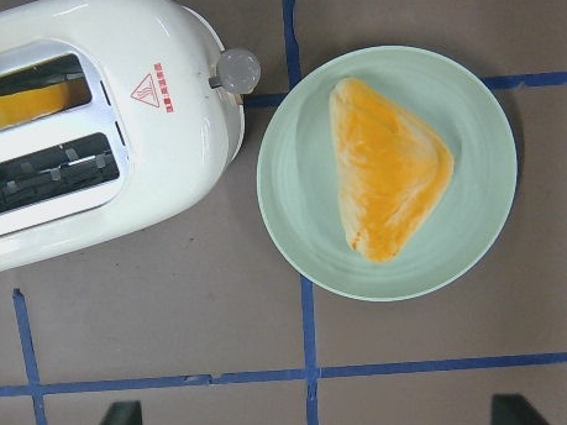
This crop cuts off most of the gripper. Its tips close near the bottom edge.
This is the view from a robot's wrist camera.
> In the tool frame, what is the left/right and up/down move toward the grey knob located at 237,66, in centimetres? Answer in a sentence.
To line the gripper up with the grey knob located at 237,66 in its own frame, it should move 3.0 cm left and 11.9 cm up.
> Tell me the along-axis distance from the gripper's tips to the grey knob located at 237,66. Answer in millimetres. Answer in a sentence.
Measured along the approach axis, the fingertips are short of the grey knob located at 237,66 by 163 mm.
